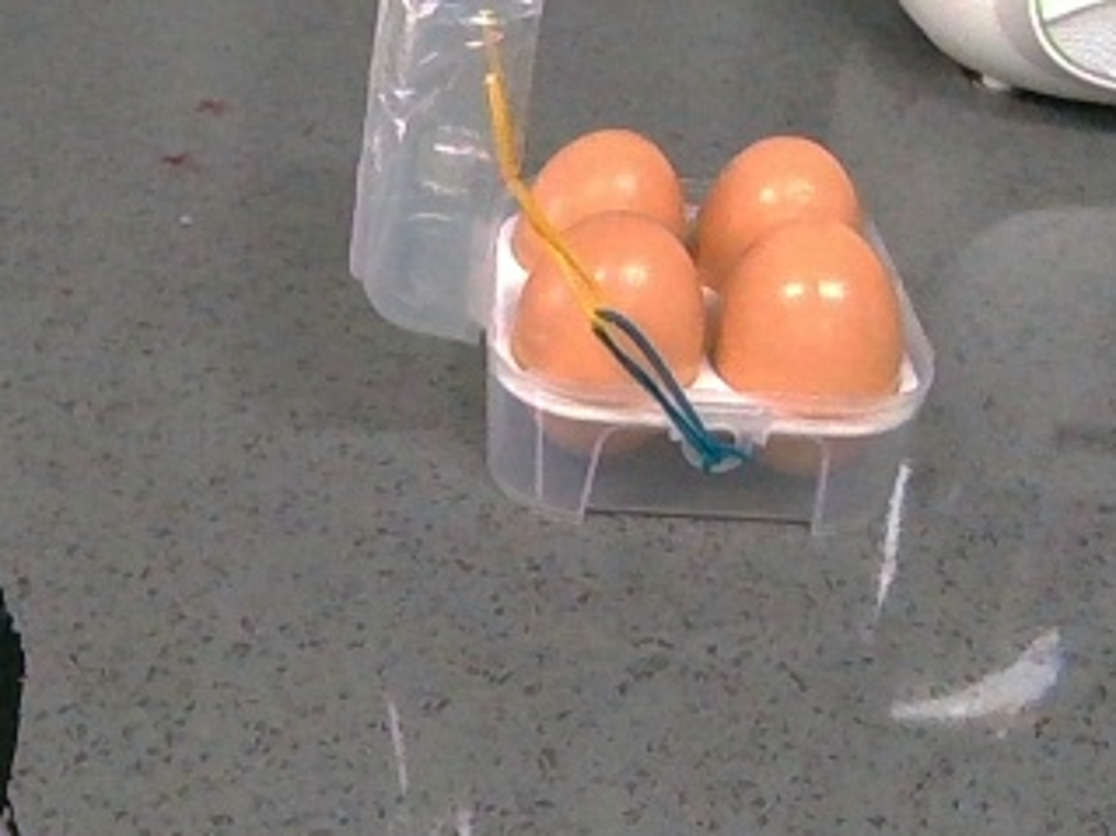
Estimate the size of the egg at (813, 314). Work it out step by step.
Real size ~ 4.0 cm
Endpoints: (717, 326), (898, 304)
Size in pixels = sqrt((898 - 717)**2 + (326 - 304)**2) = 182 px
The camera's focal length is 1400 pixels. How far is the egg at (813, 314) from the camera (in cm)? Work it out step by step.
Distance = focal length * real size / size in pixels = 1400 * 4.0 / 182 = 30.8 cm
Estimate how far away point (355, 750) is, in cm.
25.9
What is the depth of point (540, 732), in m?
0.264
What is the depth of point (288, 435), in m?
0.339
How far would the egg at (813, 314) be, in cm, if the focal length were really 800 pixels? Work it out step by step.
Distance = focal length * real size / size in pixels = 800 * 4.0 / 182 = 17.6 cm
